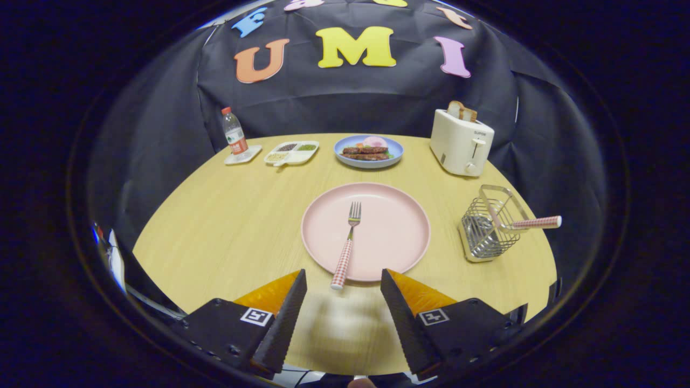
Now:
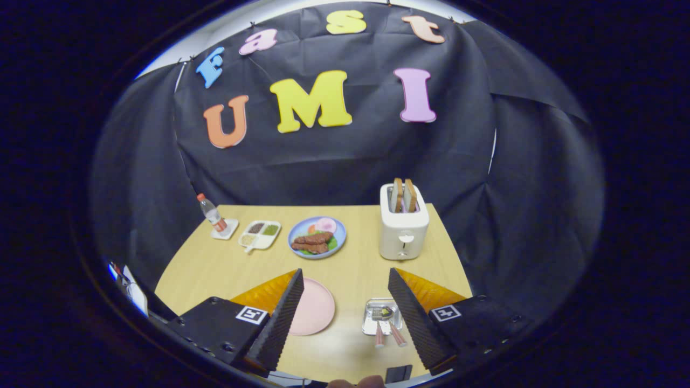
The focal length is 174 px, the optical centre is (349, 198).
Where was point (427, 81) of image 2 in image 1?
[462, 49]
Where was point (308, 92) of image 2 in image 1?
[355, 38]
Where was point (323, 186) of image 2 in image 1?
[361, 120]
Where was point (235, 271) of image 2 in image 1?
[256, 190]
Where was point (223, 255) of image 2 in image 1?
[239, 177]
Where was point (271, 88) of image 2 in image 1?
[317, 33]
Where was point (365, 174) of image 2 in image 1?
[405, 111]
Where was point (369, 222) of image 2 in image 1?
[420, 148]
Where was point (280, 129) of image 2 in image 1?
[321, 65]
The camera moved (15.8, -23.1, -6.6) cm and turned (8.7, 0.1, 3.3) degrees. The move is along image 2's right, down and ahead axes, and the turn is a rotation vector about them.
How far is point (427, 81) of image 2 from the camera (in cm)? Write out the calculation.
Same point in image 1: (462, 49)
Lens distortion: too large to triangulate
Depth ~ 52.5 cm
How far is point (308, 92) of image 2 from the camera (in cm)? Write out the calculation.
Same point in image 1: (355, 38)
Lens distortion: too large to triangulate
Depth ~ 60.4 cm
